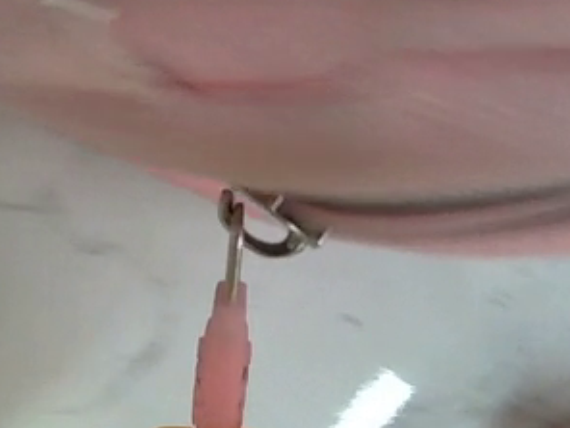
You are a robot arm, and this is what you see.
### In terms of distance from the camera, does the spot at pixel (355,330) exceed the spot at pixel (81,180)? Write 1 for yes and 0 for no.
1

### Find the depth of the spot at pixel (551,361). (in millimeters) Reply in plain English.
The depth is 190 millimetres.

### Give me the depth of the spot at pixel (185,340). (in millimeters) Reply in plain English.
The depth is 143 millimetres.

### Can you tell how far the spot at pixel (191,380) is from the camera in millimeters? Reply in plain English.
It's 142 millimetres away.

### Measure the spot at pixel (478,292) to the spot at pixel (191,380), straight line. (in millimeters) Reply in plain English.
It comes to 74 millimetres.

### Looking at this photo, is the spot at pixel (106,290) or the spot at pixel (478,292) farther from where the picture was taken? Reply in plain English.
The spot at pixel (478,292) is deeper.

